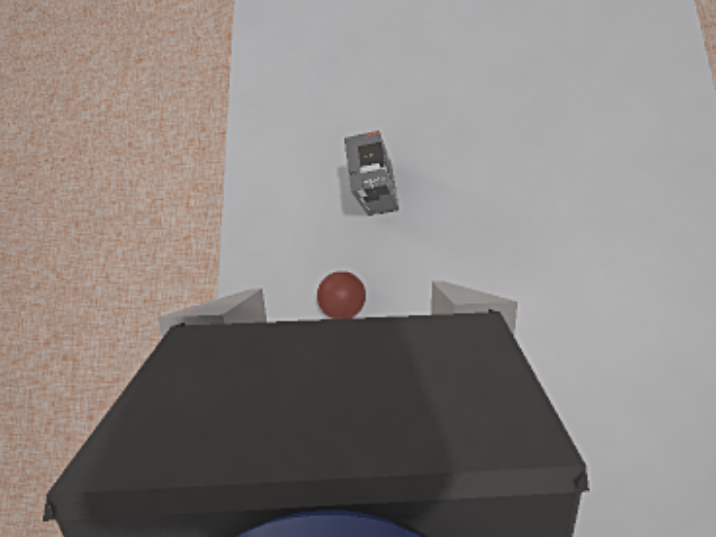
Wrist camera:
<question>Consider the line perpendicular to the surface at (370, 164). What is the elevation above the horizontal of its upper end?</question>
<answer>Roughly 90 deg.</answer>
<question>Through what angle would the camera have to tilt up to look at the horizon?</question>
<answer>Roughly 73 deg.</answer>
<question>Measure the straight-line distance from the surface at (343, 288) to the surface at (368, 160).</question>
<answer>Roughly 143 millimeters.</answer>
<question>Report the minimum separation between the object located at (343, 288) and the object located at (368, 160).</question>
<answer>Roughly 78 millimeters.</answer>
